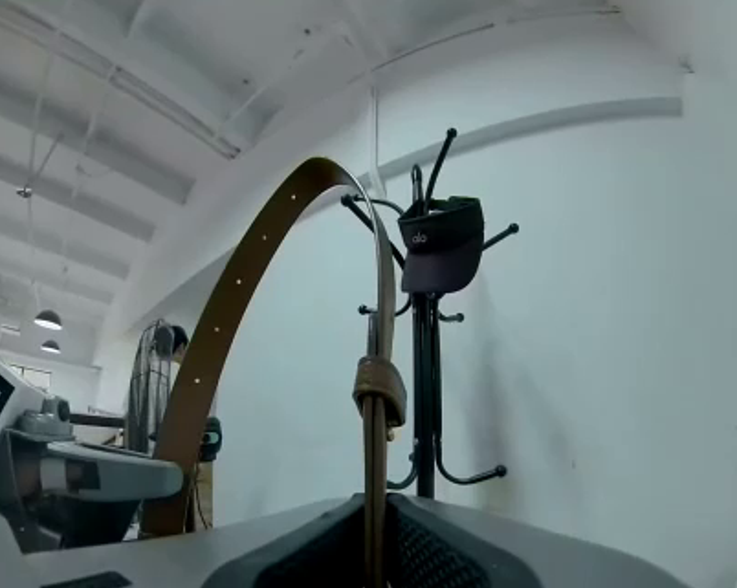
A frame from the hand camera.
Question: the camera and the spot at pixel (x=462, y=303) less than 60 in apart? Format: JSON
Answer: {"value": true}

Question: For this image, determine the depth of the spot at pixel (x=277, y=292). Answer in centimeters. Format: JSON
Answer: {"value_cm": 136.6}

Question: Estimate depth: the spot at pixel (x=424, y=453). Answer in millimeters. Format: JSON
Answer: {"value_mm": 421}

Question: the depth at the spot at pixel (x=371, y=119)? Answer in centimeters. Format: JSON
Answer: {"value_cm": 143.1}

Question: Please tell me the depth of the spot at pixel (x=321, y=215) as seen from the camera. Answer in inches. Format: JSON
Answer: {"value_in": 55.5}

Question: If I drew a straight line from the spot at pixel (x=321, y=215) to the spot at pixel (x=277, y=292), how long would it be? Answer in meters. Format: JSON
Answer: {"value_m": 0.443}

